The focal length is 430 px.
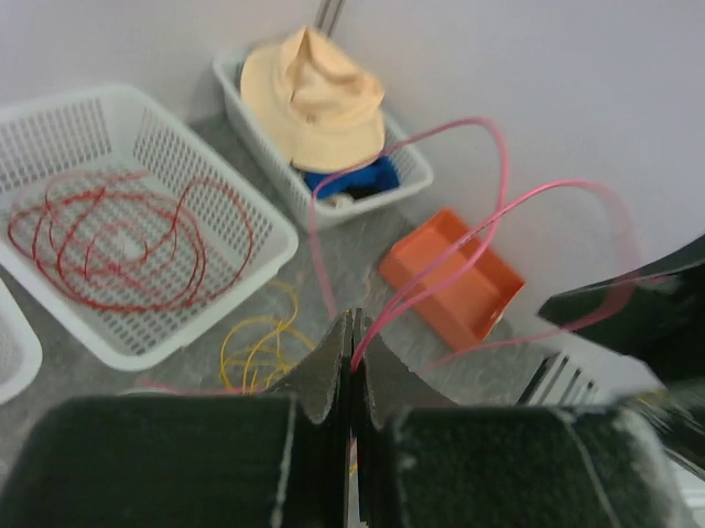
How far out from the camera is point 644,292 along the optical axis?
0.709ft

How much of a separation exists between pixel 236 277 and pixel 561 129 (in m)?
0.509

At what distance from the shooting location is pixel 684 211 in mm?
564

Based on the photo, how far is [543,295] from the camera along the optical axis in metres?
0.757

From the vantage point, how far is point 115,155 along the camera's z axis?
2.035ft

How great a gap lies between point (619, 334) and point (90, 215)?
604mm

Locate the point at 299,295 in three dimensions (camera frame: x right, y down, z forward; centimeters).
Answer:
(-8.7, 4.4, 63.3)

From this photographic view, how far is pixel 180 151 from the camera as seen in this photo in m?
0.586

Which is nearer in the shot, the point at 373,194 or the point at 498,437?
the point at 498,437

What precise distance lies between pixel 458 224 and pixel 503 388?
0.957 feet

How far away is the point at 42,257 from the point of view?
0.510 metres

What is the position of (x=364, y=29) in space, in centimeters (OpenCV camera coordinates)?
(0.9, -41.6, 75.2)

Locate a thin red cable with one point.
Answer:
(503,166)

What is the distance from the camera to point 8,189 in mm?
527

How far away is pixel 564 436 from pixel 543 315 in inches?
8.12

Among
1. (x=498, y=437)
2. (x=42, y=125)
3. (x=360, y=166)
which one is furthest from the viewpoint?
(x=360, y=166)

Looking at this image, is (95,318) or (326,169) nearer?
(95,318)

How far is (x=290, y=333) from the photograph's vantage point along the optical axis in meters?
0.594
